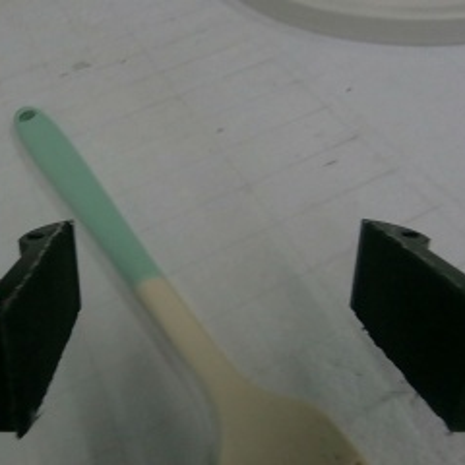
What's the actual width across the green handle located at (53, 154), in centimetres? The green handle located at (53, 154): about 1.3cm.
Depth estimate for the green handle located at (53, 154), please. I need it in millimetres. Somewhere near 165mm.
